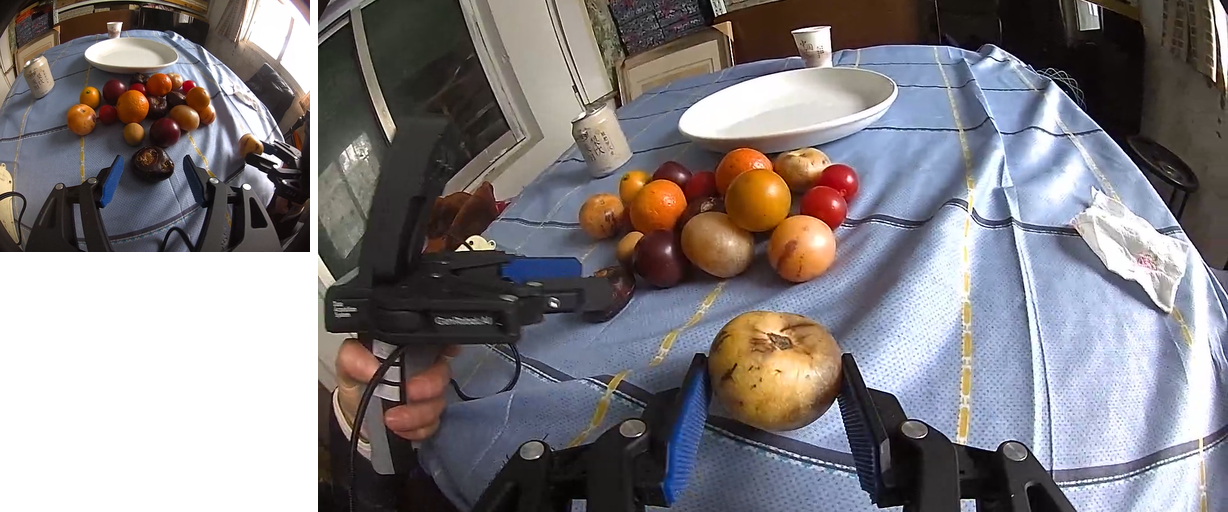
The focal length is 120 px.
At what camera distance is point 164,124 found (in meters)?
0.14

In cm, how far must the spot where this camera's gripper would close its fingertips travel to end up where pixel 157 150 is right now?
1.1

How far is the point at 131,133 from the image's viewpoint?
14.2 centimetres

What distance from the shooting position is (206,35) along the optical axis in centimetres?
115.0

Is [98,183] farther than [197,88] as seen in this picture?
No

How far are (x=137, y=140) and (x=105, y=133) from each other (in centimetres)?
4.9

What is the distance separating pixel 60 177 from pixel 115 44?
1.320 feet

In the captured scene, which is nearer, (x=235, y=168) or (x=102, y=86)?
(x=235, y=168)

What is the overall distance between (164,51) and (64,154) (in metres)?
0.37

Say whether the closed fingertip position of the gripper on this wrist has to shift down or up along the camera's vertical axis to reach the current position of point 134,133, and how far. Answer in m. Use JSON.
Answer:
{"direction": "up", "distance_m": 0.028}

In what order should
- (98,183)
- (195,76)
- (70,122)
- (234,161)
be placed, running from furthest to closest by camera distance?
(195,76) > (234,161) > (70,122) > (98,183)

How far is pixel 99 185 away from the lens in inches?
2.71

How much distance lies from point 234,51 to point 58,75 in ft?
5.56

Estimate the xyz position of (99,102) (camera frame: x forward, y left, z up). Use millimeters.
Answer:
(172, 85, 39)

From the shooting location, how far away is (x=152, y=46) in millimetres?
339

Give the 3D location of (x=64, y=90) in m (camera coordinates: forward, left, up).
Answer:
(0.194, 0.191, 0.080)

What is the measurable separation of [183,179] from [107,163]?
94mm

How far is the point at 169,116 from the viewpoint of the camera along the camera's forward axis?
6.52 inches

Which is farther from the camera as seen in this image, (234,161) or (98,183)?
(234,161)

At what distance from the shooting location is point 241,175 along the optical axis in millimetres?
129

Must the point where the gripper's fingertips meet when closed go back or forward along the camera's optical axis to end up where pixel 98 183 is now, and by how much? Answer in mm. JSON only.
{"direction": "back", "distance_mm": 61}

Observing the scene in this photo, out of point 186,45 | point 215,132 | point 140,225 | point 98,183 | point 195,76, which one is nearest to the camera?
point 98,183

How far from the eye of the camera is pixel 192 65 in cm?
33.5

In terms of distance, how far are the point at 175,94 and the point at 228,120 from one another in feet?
0.40

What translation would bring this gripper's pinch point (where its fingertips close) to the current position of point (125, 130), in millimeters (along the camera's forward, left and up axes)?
(15, 35, 32)

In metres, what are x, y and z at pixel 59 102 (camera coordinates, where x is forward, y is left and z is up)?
(0.175, 0.182, 0.049)

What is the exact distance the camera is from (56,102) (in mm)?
175
